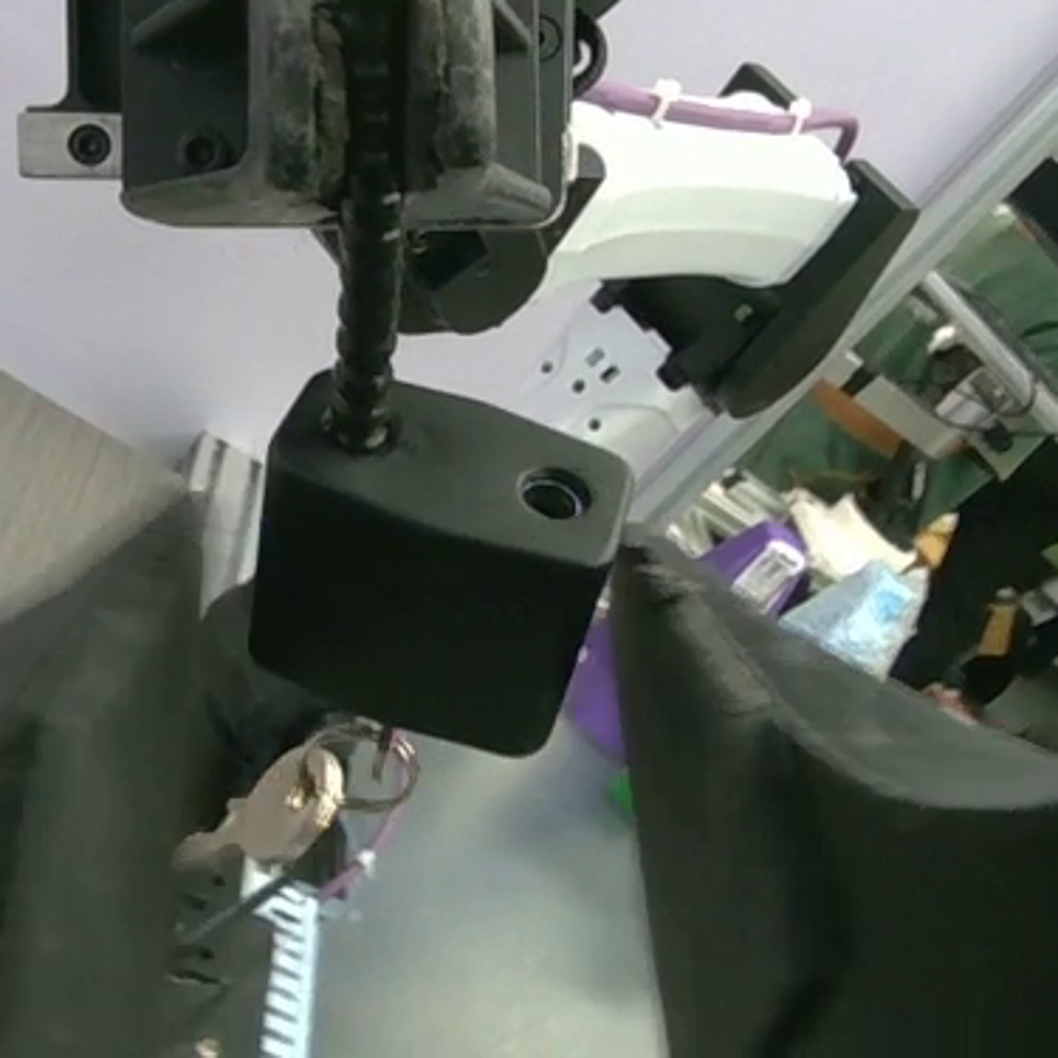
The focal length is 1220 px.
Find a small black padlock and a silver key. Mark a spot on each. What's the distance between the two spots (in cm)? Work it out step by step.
Small black padlock: at (435, 543), depth ≈ 10.6 cm
Silver key: at (252, 825), depth ≈ 57.7 cm
Offset in the image plane ≈ 21.5 cm
Depth offset = 57.7 − 10.6 = 47.1 cm
Straight-line distance = √(offset in the image plane² + depth offset²) = √(21.5² + 47.1²) = 51.8 cm
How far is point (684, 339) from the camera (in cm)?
51.9
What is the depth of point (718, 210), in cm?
41.2
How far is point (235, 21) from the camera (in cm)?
15.0
